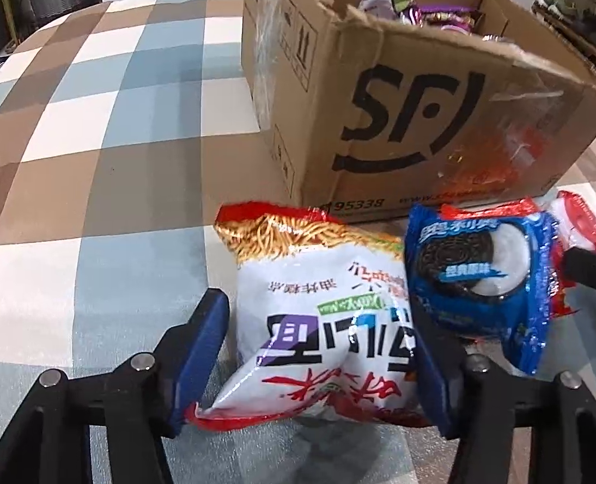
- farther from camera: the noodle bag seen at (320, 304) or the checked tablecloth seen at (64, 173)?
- The checked tablecloth
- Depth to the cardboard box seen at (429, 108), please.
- 10.6 cm
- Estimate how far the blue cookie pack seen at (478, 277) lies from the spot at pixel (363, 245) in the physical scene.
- 4.4 cm
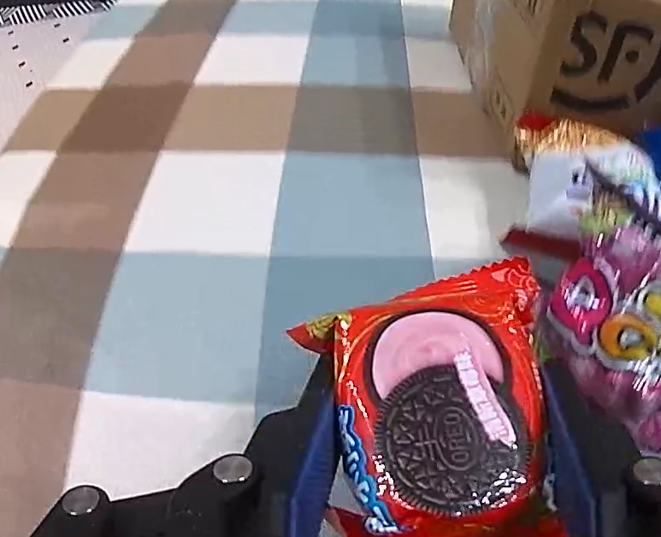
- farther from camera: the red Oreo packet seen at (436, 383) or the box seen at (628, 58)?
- The box
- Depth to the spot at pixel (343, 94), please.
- 29.2 cm
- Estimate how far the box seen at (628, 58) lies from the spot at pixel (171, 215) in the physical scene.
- 21.5 cm
